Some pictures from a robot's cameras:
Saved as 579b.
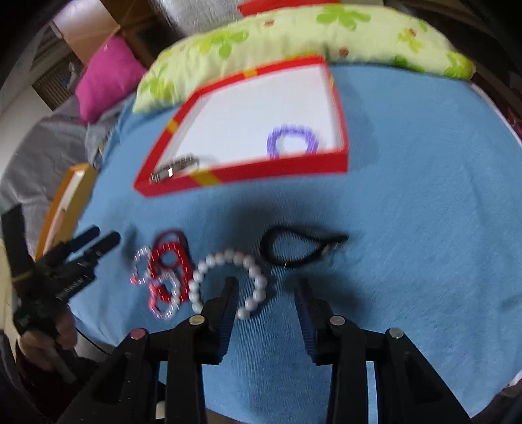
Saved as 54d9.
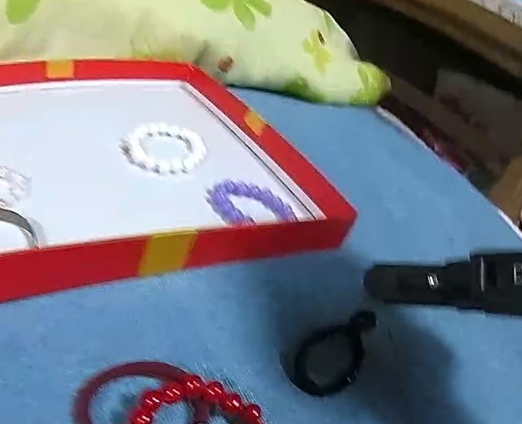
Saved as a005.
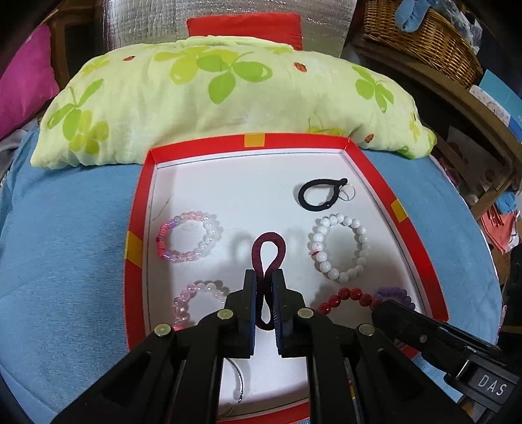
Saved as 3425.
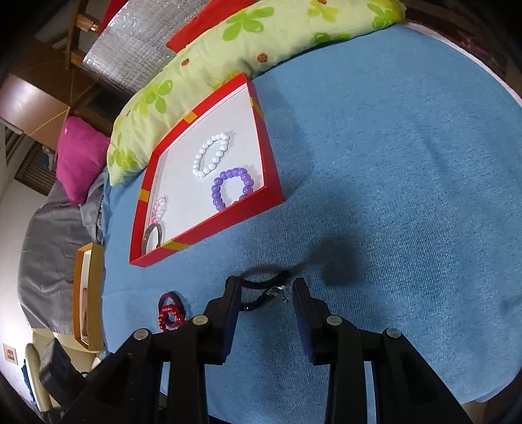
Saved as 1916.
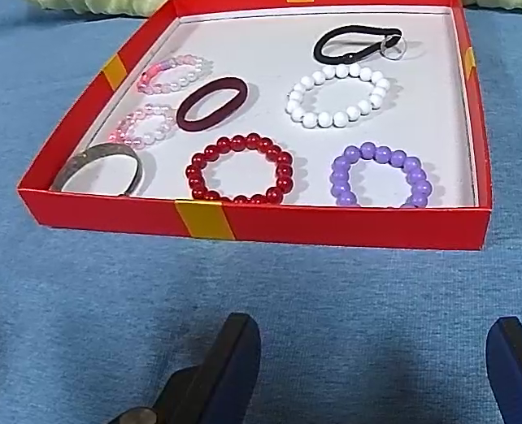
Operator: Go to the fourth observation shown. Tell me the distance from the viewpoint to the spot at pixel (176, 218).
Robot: 0.263 m
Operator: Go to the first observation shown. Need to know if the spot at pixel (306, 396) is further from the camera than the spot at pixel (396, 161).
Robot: No
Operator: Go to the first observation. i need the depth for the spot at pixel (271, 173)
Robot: 0.177 m
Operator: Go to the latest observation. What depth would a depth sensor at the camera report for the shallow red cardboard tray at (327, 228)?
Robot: 0.235 m
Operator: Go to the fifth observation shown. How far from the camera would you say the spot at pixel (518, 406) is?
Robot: 0.084 m
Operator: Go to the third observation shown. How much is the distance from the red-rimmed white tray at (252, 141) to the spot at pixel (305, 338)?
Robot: 0.215 m
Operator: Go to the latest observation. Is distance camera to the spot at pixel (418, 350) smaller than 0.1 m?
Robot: No
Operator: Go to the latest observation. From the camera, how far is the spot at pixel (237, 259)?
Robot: 0.250 m
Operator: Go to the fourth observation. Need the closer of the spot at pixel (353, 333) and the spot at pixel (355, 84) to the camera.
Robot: The spot at pixel (353, 333)
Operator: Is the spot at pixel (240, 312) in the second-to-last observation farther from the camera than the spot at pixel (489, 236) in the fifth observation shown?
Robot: No
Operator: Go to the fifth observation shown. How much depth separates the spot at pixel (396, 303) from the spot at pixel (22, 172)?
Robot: 0.126 m
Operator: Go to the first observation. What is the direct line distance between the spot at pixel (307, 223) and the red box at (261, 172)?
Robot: 0.063 m
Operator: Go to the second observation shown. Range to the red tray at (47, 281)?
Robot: 0.190 m
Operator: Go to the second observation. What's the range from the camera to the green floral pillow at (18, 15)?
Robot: 0.350 m
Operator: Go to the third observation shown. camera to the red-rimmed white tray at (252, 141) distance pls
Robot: 0.226 m
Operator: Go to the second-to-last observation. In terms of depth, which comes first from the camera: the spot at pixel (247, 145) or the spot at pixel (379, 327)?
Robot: The spot at pixel (379, 327)
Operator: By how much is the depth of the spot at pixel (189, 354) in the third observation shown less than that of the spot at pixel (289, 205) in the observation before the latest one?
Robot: 0.116 m
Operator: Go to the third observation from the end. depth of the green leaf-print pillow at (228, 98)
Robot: 0.196 m
